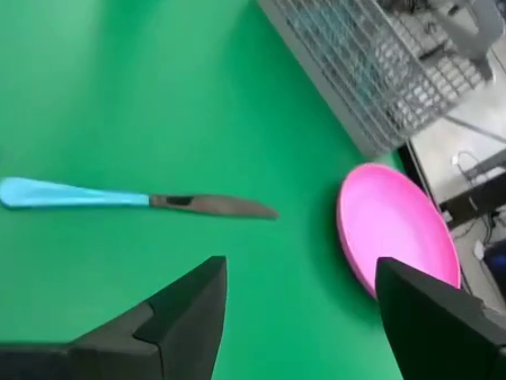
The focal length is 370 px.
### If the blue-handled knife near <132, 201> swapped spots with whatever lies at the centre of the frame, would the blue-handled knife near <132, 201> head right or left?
Right

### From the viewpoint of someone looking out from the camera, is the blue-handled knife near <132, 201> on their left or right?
Left

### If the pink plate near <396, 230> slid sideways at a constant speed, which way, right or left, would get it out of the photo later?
Left

